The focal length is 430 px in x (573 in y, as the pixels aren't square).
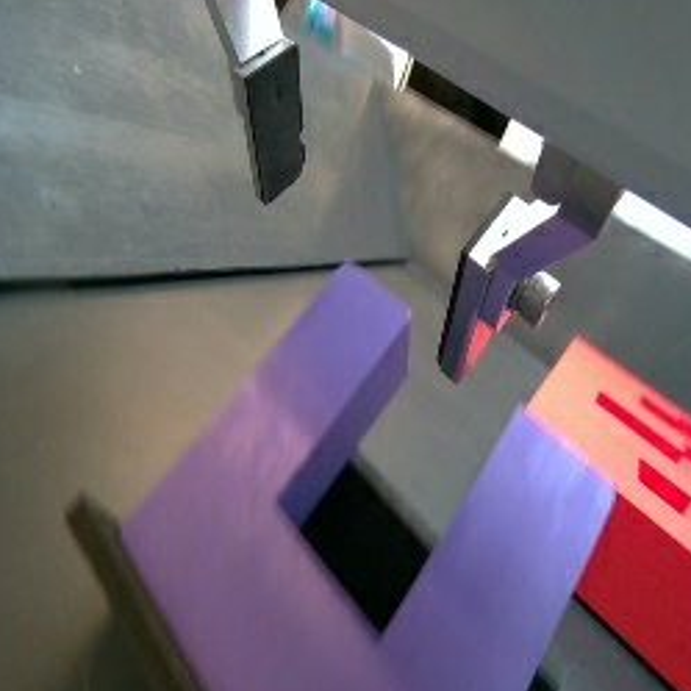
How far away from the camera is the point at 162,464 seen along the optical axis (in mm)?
187

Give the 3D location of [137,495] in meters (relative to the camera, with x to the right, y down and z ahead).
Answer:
(-0.083, 0.045, 0.171)

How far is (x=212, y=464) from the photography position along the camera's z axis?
5.04 inches

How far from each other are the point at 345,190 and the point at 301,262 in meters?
0.12

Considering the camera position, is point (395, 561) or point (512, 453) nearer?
point (512, 453)

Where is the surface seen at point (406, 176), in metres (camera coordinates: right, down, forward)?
(0.084, -0.174, 0.596)

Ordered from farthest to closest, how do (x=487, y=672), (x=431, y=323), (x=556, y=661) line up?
(x=431, y=323)
(x=556, y=661)
(x=487, y=672)

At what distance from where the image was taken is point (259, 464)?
127mm

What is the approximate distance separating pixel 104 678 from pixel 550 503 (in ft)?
0.43

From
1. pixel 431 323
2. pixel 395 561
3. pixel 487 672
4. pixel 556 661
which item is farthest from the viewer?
pixel 431 323

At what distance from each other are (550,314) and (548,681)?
43.4 cm

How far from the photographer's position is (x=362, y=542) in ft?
0.52

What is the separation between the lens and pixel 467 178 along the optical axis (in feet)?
1.81

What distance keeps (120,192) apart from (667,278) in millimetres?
516

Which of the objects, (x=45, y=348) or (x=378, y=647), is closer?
(x=378, y=647)

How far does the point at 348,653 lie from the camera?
0.10 meters

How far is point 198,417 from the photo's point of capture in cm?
21.6

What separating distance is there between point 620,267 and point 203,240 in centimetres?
43.4

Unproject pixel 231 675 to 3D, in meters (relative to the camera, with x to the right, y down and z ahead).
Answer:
(-0.028, 0.061, 0.104)

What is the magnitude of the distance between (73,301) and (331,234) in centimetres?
26.6

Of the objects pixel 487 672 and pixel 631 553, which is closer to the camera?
pixel 487 672

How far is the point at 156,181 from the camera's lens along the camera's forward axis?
297mm

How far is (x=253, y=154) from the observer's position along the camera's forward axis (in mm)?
150
